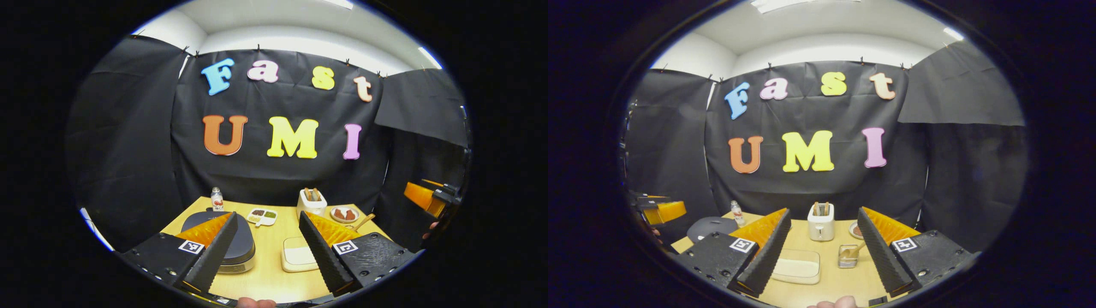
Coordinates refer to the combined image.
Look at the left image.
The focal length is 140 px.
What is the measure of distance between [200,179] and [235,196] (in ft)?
0.91

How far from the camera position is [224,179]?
0.86 m

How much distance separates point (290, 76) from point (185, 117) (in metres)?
0.80

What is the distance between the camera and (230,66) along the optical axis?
2.520 ft

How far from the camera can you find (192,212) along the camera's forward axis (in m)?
0.61

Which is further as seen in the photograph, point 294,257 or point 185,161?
point 185,161

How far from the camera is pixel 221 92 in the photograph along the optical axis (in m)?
0.80

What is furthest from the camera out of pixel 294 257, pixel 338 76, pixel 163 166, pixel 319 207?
pixel 338 76

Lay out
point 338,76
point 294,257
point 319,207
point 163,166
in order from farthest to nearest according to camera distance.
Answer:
point 338,76 > point 163,166 > point 319,207 > point 294,257

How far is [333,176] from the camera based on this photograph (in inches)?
35.56

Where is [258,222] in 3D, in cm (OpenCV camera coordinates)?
(-7.2, 37.3, 59.8)

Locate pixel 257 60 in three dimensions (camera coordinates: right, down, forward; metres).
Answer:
(-0.114, -0.788, 0.775)

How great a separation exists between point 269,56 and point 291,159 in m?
0.89

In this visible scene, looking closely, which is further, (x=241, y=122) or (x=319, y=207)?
(x=241, y=122)

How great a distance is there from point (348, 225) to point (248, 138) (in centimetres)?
84.6

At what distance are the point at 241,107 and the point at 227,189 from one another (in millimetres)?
633

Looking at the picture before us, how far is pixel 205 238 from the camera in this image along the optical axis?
0.08 metres

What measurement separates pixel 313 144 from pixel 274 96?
450 millimetres

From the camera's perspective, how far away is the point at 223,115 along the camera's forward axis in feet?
2.69

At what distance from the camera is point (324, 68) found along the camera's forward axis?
79.0 cm

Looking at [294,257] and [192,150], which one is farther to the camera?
[192,150]

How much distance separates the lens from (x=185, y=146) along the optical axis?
79.1cm

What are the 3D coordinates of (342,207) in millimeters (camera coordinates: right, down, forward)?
(462, 392, 762)
